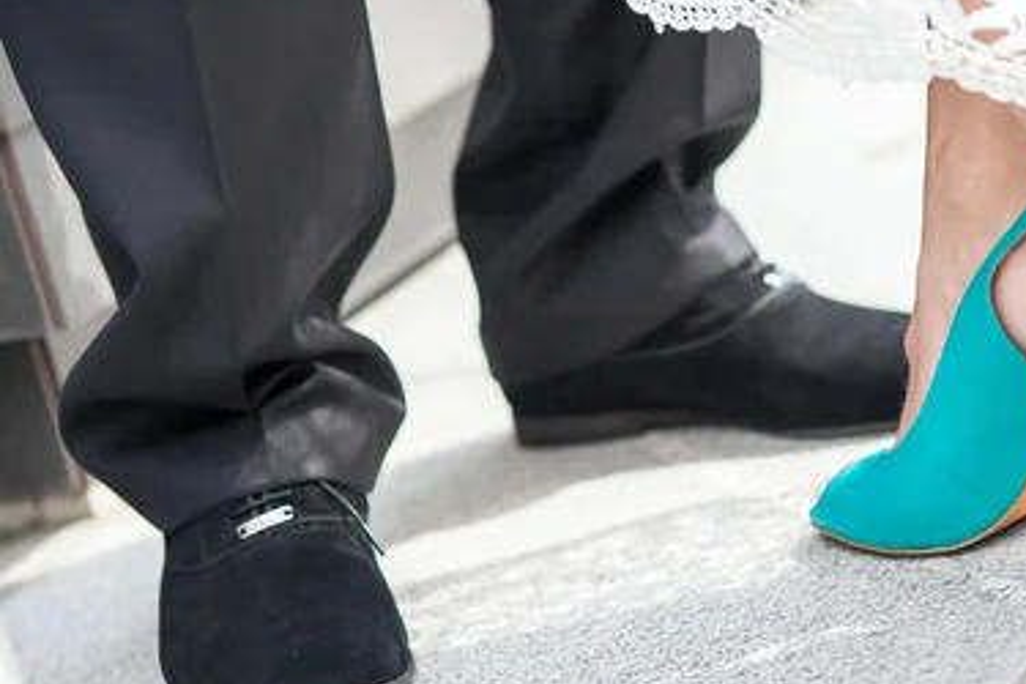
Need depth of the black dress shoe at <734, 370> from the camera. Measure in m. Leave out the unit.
1.69
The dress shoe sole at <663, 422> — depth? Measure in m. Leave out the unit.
1.74
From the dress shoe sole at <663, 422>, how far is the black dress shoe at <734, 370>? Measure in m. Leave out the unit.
0.07
